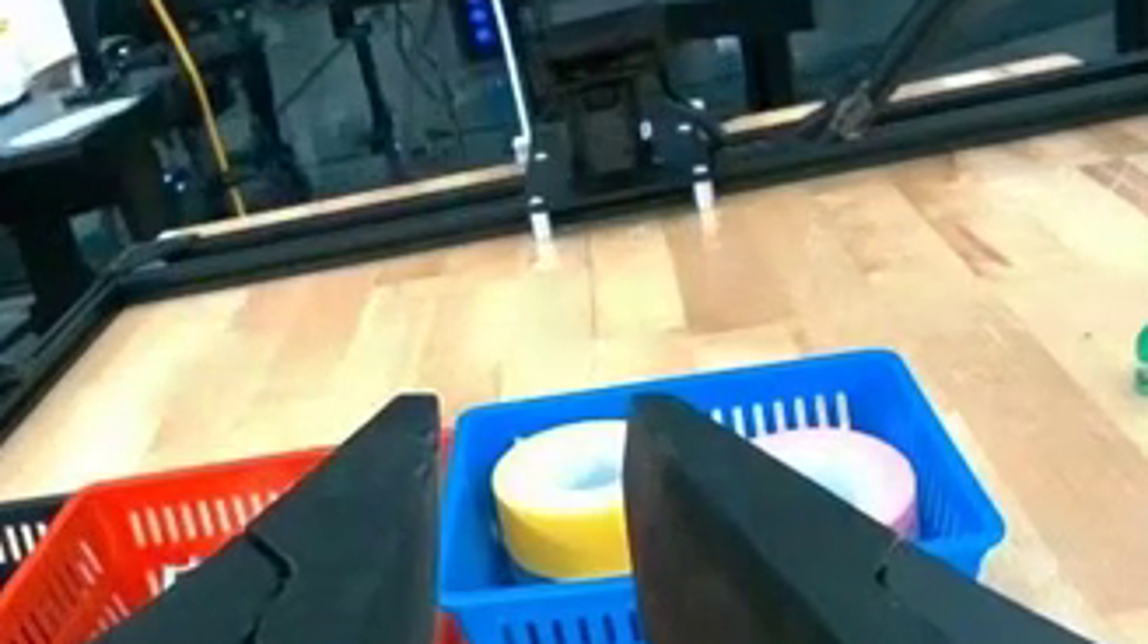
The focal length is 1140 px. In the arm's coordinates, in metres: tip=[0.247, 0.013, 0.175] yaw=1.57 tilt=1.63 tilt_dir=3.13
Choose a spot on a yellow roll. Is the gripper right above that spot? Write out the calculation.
Yellow roll: at (558, 477)
Where the gripper would land: below the picture
Offset right in the picture ≈ 0.006 m
Offset up in the picture ≈ 0.233 m
Picture right, in the arm's axes = (cos(yaw), sin(yaw)) = (cos(1.57), sin(1.57)) = (0.001, 1.000)
Picture up, in the arm's axes = (-sin(yaw), cos(yaw)) = (-1.000, 0.001)
Move = offset right × picture right + offset up × picture up = 0.006 × (0.001, 1.000) + 0.233 × (-1.000, 0.001) = (-0.233, 0.006) m
Goal = tip + move = (0.247, 0.013) + (-0.233, 0.006) = (0.014, 0.019) m
Length of the move = √((-0.233)² + 0.006²) = 0.233 m
Lined up (within 0.02 m)? 0.233 ≥ 0.02, so no
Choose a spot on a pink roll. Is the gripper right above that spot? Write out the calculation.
Pink roll: at (845, 460)
Where the gripper would land: below the picture
Offset right in the picture ≈ 0.091 m
Offset up in the picture ≈ 0.208 m
Picture right, in the arm's axes = (cos(yaw), sin(yaw)) = (cos(1.57), sin(1.57)) = (0.001, 1.000)
Picture up, in the arm's axes = (-sin(yaw), cos(yaw)) = (-1.000, 0.001)
Move = offset right × picture right + offset up × picture up = 0.091 × (0.001, 1.000) + 0.208 × (-1.000, 0.001) = (-0.208, 0.091) m
Goal = tip + move = (0.247, 0.013) + (-0.208, 0.091) = (0.039, 0.104) m
Length of the move = √((-0.208)² + 0.091²) = 0.227 m
Lined up (within 0.02 m)? 0.227 ≥ 0.02, so no
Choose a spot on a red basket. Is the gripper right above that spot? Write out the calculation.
Red basket: at (145, 526)
Where the gripper would land: below the picture
Offset right in the picture ≈ -0.150 m
Offset up in the picture ≈ 0.282 m
Picture right, in the arm's axes = (cos(yaw), sin(yaw)) = (cos(1.57), sin(1.57)) = (0.001, 1.000)
Picture up, in the arm's axes = (-sin(yaw), cos(yaw)) = (-1.000, 0.001)
Move = offset right × picture right + offset up × picture up = -0.150 × (0.001, 1.000) + 0.282 × (-1.000, 0.001) = (-0.282, -0.150) m
Goal = tip + move = (0.247, 0.013) + (-0.282, -0.150) = (-0.035, -0.137) m
Length of the move = √((-0.282)² + (-0.150)²) = 0.319 m
Lined up (within 0.02 m)? 0.319 ≥ 0.02, so no
